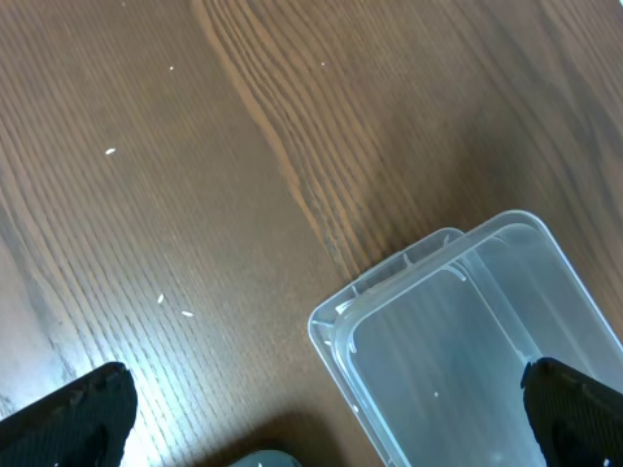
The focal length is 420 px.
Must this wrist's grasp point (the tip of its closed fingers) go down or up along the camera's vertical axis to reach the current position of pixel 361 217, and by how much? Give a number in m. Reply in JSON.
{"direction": "up", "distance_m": 0.047}

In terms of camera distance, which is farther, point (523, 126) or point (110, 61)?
point (523, 126)

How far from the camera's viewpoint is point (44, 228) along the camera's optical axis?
302 millimetres

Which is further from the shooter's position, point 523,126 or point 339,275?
point 523,126

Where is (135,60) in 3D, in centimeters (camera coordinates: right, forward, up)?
(-13.5, 32.7, 13.3)

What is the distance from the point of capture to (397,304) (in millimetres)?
315

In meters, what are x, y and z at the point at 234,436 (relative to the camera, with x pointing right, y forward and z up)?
(-0.053, 0.294, -0.141)

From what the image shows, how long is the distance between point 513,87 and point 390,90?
0.112m

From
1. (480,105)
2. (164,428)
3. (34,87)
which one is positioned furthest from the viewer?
(480,105)

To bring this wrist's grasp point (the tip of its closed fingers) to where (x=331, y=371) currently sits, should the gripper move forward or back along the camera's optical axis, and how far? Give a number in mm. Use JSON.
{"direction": "forward", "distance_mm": 210}

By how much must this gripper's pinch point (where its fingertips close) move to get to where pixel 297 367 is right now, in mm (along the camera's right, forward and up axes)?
(-12, 209, -63)

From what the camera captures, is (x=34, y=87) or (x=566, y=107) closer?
(x=34, y=87)

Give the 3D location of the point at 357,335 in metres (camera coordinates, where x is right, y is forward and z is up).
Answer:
(0.034, 0.309, -0.075)

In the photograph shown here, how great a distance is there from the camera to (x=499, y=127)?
352mm

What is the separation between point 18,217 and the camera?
302mm

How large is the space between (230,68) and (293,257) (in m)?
0.158

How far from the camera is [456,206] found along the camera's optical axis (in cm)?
33.6

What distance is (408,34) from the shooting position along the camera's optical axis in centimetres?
35.6

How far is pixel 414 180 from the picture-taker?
0.336 meters

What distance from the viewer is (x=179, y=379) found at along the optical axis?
11.64 inches

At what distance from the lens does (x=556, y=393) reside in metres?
0.081

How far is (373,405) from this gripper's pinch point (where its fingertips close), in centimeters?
23.1

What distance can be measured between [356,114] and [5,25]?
0.895 feet

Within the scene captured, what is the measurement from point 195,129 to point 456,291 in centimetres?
23.5

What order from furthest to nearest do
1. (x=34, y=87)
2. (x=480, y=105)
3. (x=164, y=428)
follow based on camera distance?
1. (x=480, y=105)
2. (x=34, y=87)
3. (x=164, y=428)

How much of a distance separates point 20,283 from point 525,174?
39.3 cm

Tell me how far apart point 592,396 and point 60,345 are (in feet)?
1.034
